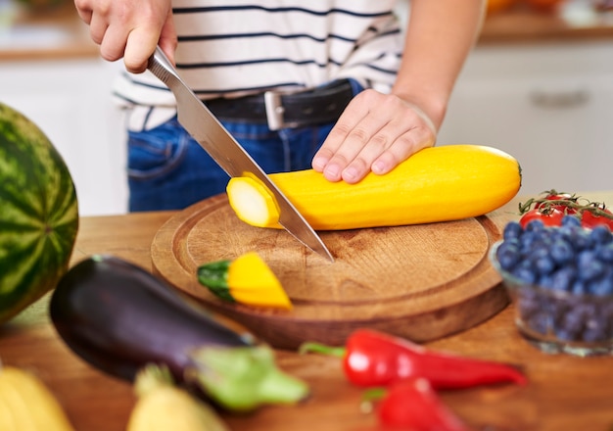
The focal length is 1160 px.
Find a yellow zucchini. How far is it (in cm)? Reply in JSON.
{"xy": [391, 191], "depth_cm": 85.0}
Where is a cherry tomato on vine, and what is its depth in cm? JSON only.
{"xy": [542, 216], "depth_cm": 81.9}
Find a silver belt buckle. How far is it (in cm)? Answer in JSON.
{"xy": [278, 108], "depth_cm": 99.2}
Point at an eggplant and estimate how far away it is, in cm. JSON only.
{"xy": [165, 335], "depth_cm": 64.5}
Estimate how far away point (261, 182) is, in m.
0.820
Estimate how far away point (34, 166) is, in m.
0.721
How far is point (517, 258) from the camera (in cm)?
70.1
